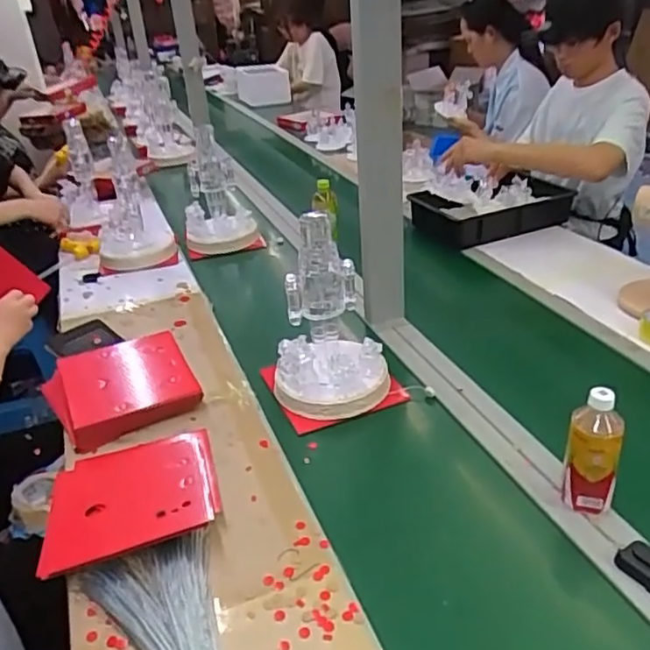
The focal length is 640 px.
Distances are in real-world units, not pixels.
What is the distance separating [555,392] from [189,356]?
789 mm

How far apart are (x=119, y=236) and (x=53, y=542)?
113.5 centimetres

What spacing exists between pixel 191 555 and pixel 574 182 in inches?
54.79

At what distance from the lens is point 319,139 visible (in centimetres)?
277.7

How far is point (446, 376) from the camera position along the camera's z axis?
3.872 feet

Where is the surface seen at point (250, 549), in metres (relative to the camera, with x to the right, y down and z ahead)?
(-0.101, 0.306, 0.867)

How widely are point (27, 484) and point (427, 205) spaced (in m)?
1.228

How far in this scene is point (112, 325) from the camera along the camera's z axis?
1.459m

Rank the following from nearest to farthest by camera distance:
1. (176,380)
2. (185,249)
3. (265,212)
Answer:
(176,380) < (185,249) < (265,212)

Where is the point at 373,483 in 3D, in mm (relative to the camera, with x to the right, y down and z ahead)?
(80, 262, 1050)

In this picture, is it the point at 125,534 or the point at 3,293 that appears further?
the point at 3,293

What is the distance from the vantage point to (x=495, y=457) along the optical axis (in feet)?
3.288

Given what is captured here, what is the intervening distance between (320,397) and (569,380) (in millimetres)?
581

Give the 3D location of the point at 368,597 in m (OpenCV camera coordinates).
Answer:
(0.065, 0.410, 0.957)

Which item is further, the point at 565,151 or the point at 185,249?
the point at 185,249

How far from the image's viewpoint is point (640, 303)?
1369 millimetres

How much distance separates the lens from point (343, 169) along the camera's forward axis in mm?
2634

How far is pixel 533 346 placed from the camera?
1.451 meters

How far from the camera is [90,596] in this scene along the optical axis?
81.3 centimetres

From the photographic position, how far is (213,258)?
1836mm

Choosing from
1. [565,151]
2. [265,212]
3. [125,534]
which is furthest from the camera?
[265,212]

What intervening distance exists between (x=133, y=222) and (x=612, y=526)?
1452 millimetres

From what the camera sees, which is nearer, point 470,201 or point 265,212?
point 470,201
